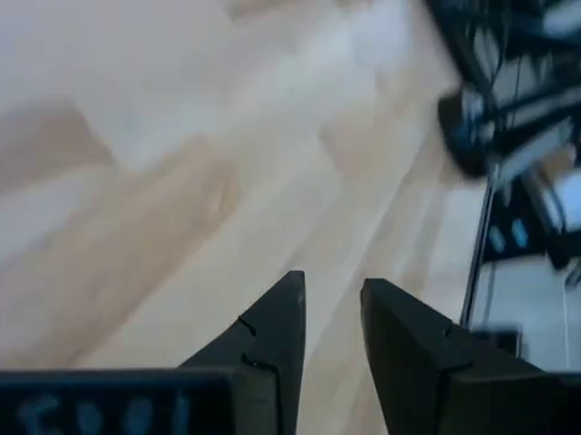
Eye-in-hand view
(1) So how far away from us is the surface at x=162, y=87 in this picture, in mm?
Solution: 197 millimeters
(2) Give the depth of the surface at x=124, y=314 relative to the camera. Use mm.
Solution: 156 millimeters
(3) how far between the surface at x=224, y=325 and the surface at x=363, y=131
Use mm.
Solution: 215 millimeters
(4) What distance is there between the surface at x=293, y=32 and the surface at x=225, y=79, in mm?
Solution: 95 millimeters
(5) Tell me which of the surface at x=225, y=79 and the surface at x=363, y=131 sits nearer to the lens.
Solution: The surface at x=225, y=79
(6) I'd like the distance from the camera to the surface at x=293, y=32. Use mm.
Solution: 295 millimeters
(7) Tell me if the surface at x=224, y=325 is nearer to the camera than 300 millimeters. (Y/N)
Solution: Y
(8) Need depth of the surface at x=130, y=273 from the camera. Use mm.
Solution: 162 millimeters
